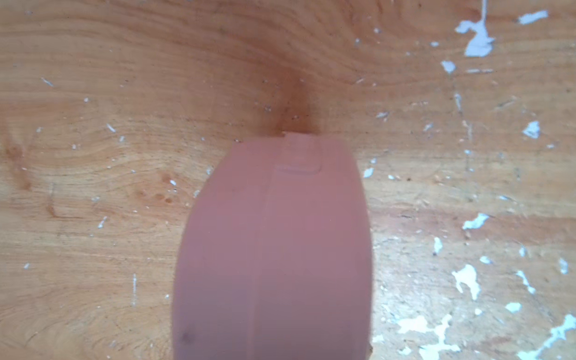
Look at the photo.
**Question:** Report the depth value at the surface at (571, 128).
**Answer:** Approx. 14.5 cm

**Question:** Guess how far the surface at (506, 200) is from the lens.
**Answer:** Approx. 15.3 cm

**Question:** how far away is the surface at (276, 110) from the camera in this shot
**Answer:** Approx. 15.3 cm

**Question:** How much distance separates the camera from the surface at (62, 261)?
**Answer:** Approx. 18.2 cm

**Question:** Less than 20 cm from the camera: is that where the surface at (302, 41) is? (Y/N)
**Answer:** Y

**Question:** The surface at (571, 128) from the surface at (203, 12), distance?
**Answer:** Approx. 16.9 cm

